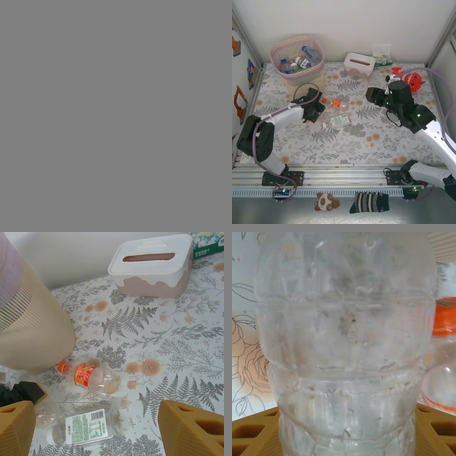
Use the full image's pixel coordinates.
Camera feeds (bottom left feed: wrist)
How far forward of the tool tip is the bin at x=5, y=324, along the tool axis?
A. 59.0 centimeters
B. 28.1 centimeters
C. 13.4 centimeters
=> B.
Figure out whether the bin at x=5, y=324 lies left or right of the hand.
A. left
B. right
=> A.
